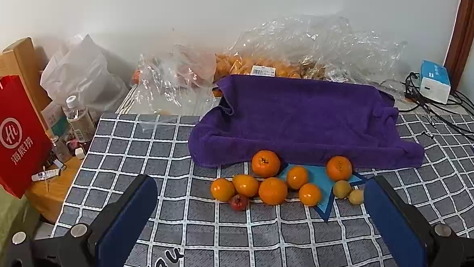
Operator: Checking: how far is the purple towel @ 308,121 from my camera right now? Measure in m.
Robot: 0.471 m
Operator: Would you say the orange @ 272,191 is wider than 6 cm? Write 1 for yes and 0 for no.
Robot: 0
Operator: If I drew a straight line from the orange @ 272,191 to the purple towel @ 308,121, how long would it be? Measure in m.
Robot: 0.190 m
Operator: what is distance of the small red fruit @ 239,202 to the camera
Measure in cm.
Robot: 31.3 cm
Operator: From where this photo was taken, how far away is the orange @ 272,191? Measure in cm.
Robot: 31.8 cm
